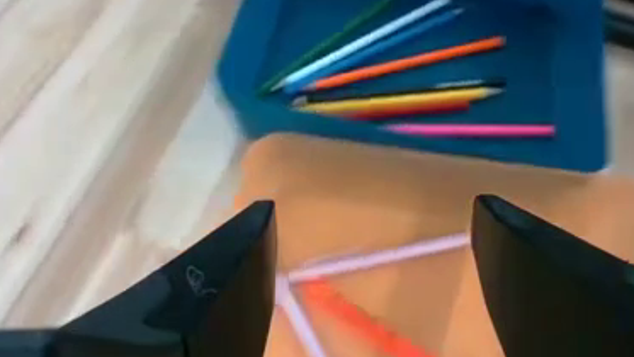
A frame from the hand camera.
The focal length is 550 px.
- Should the TCP slide left or right to align with the light blue pen at (439, 19)? Reply in plain English.
- Right, as far as I can tell.
- tcp to the light blue pen at (439, 19) along the approach axis, how far
A rough figure will do. Reply in plain English.
- 37 cm along the approach axis.
- gap between jaw tips and the yellow marker? A rough figure will do. Reply in plain English.
- Estimated at 31 cm.
